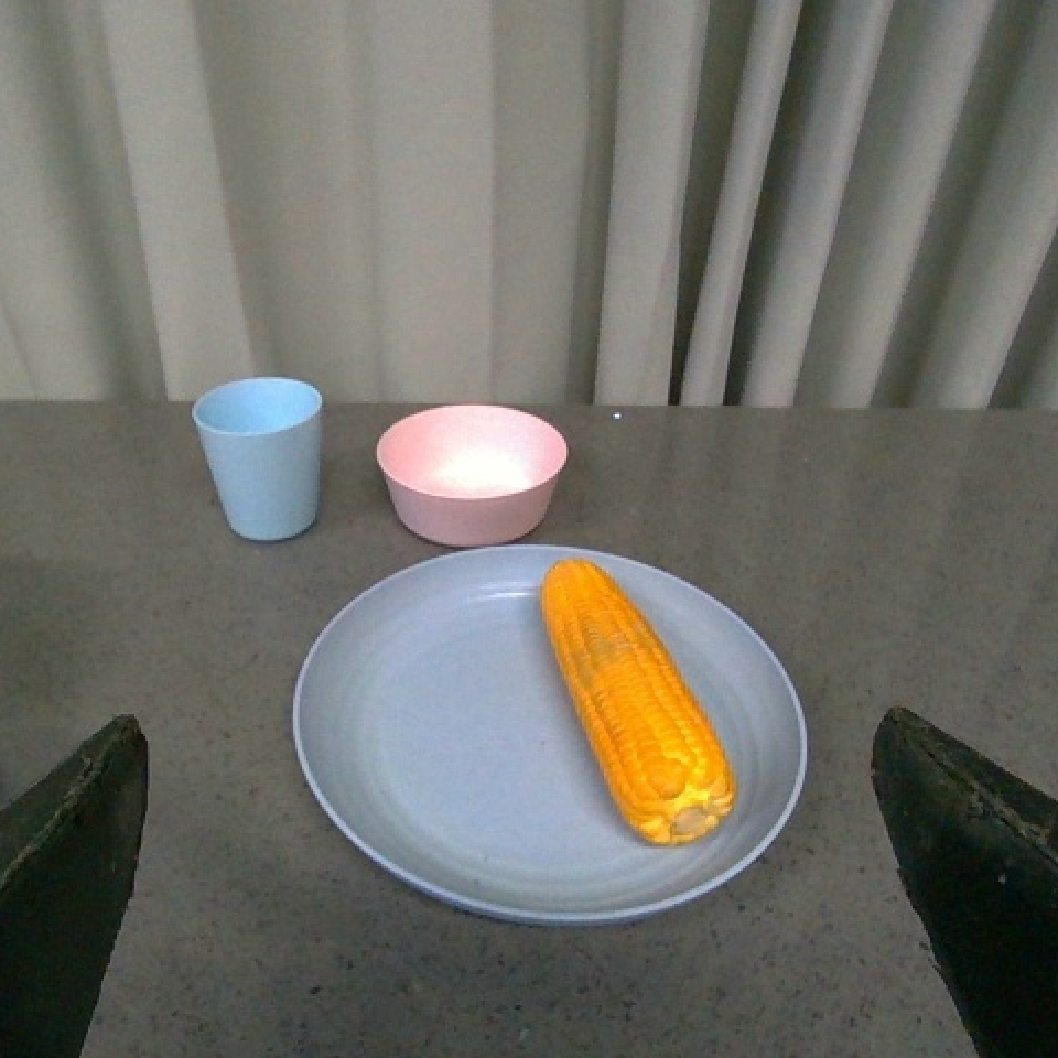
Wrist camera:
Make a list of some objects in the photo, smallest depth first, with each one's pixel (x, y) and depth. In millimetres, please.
- yellow corn cob: [664, 765], 335 mm
- gray plate: [435, 726], 412 mm
- light blue cup: [261, 437], 501 mm
- pink bowl: [455, 474], 603 mm

